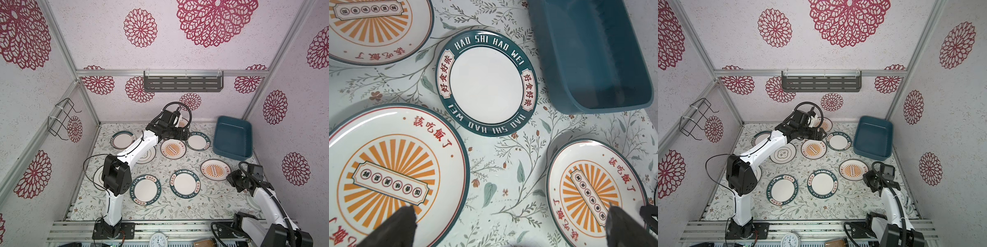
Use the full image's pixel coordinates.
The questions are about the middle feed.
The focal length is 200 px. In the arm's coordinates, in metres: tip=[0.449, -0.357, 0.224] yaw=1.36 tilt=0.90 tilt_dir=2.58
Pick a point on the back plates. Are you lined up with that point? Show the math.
Back plates: at (383, 182)
Where the gripper would land if it went straight down: (444, 195)
Gap right in the image: about -0.075 m
Gap up in the image: about 0.016 m
Image right, in the arm's axes = (cos(yaw), sin(yaw)) = (cos(1.36), sin(1.36)) = (0.209, 0.978)
Image up, in the arm's axes = (-sin(yaw), cos(yaw)) = (-0.978, 0.209)
Move = gap right * image right + gap up * image up = -0.075 * (0.209, 0.978) + 0.016 * (-0.978, 0.209) = (-0.031, -0.070) m
New position = tip + move = (0.449, -0.357) + (-0.031, -0.070) = (0.418, -0.427) m
Length of the move = sqrt((-0.031)^2 + (-0.070)^2) = 0.077 m
Lined up (within 0.02 m)? 0.077 >= 0.02, so no
